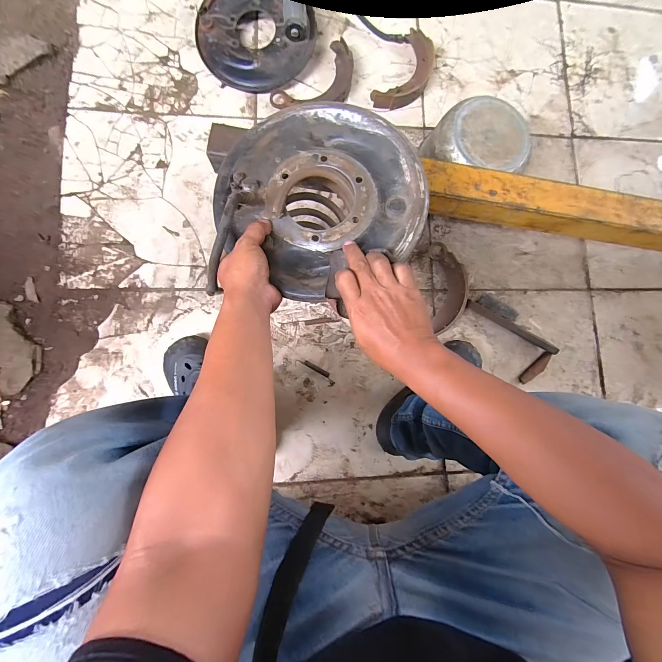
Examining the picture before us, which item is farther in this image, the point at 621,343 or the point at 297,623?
the point at 621,343

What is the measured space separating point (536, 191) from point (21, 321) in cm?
102.4

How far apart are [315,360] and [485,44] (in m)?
0.900

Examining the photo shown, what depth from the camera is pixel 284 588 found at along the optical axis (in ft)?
0.870

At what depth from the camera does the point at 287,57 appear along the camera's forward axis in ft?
2.261

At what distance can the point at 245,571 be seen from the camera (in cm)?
21.0

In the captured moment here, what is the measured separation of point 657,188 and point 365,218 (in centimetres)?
89.4

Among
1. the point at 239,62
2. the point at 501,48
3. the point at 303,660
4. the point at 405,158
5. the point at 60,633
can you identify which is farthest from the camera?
the point at 501,48

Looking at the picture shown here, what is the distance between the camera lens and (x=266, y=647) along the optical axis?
9.65 inches

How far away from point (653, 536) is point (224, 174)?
0.520 m

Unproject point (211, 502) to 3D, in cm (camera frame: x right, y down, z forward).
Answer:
(-8.1, 11.6, 21.9)

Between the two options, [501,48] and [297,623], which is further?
[501,48]

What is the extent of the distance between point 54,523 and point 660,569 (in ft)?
1.175

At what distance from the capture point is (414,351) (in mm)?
310

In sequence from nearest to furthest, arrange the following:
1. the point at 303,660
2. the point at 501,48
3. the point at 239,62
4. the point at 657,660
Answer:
the point at 657,660 → the point at 303,660 → the point at 239,62 → the point at 501,48

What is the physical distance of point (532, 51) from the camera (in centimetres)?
77.9

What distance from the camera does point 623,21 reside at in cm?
79.0

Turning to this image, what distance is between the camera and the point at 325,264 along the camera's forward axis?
0.406 metres

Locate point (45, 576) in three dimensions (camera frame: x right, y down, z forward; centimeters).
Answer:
(-16.2, 14.0, 18.7)

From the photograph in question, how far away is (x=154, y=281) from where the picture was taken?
671 millimetres

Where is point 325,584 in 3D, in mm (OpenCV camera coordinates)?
(-4, 230, 292)

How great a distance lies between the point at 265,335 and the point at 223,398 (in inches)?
3.65

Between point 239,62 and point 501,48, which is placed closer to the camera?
point 239,62
